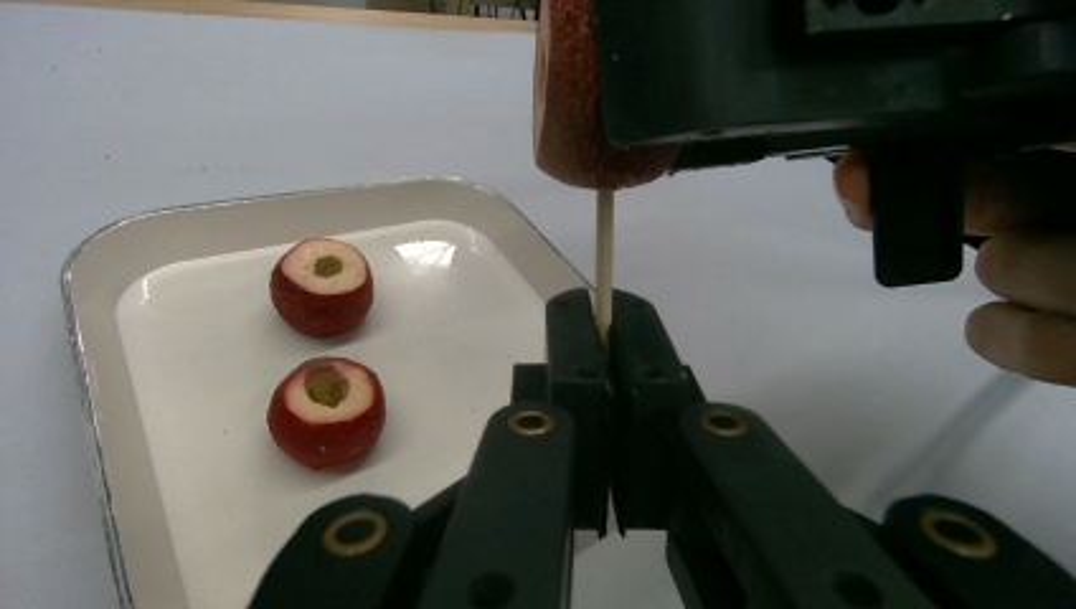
<question>Seen from the camera, does reaching the wooden skewer at <607, 247> from its right put the hand between the red speckled fruit at <326, 407> and the wooden skewer at <607, 247>?
A: no
B: yes</question>
<answer>A</answer>
<question>To bring the camera into contact with one of the wooden skewer at <607, 247> or the red speckled fruit at <326, 407>, which needs more travel?
A: the red speckled fruit
B: the wooden skewer</question>
<answer>A</answer>
<question>Which side of the wooden skewer at <607, 247>, right or left from the camera's view, is nearer to the red speckled fruit at <326, 407> for a hand to reach in?
A: left
B: right</question>
<answer>A</answer>
<question>If the two objects were slid sideways until they lined up along the camera's line of sight, which would be blocked from view, the wooden skewer at <607, 247> or the red speckled fruit at <326, 407>?
A: the red speckled fruit
B: the wooden skewer</question>
<answer>A</answer>
<question>Turn the image a quarter turn anticlockwise: which of the wooden skewer at <607, 247> or the red speckled fruit at <326, 407> is then nearer the left-hand edge?
A: the red speckled fruit
B: the wooden skewer</question>
<answer>B</answer>
<question>If y counts upward from the bottom of the image, does max(y of the wooden skewer at <607, 247>, y of the red speckled fruit at <326, 407>) equal the y of the wooden skewer at <607, 247>?
A: no
B: yes</question>
<answer>B</answer>
